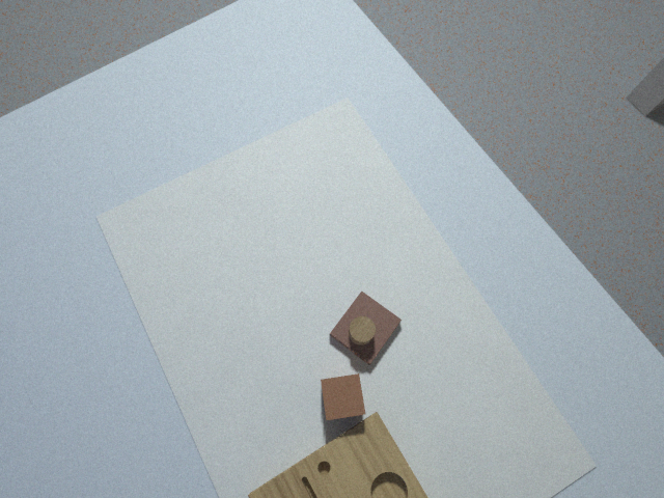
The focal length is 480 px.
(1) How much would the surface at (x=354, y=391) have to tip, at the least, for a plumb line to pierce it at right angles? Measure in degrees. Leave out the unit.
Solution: 0
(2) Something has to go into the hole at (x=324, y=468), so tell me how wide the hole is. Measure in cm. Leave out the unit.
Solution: 1.3
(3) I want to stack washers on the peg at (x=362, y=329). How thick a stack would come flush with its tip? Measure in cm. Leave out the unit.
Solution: 2.2
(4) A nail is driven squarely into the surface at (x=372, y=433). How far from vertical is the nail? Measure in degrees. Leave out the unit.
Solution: 0
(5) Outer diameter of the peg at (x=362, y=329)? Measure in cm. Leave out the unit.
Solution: 2.7
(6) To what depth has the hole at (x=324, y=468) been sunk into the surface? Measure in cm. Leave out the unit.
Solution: 1.1
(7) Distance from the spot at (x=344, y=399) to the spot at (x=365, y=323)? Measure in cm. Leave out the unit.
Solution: 8.1
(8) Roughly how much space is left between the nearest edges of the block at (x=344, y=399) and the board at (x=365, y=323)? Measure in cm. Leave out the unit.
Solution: 1.8
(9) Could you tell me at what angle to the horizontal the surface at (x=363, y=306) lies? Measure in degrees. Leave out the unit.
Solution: 0
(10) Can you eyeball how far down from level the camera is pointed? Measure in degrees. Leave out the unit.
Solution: 71
